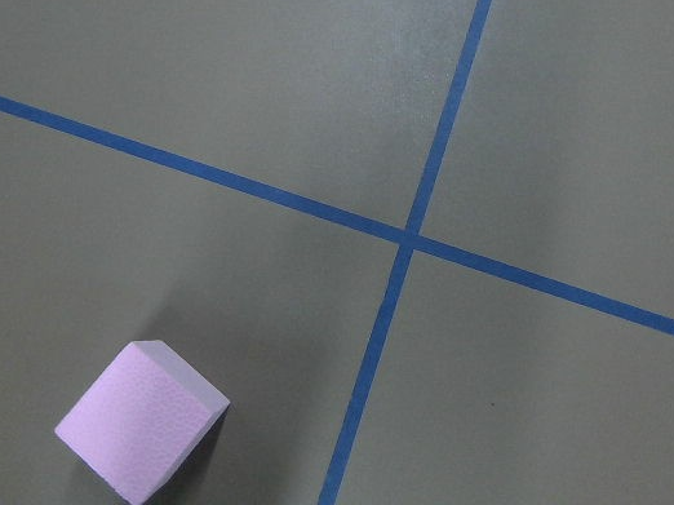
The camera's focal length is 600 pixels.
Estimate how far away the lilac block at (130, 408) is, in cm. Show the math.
Real size ≈ 6.2 cm
Edge pixels: (97, 380), (185, 456)
Size in the image = √((185 - 97)² + (456 - 380)²) = 116 px
Depth = focal length × real size / size in the image = 600 × 6.2 / 116 = 32.1 cm
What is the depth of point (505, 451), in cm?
37.2
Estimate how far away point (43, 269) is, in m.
0.398
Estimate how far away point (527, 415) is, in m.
0.377
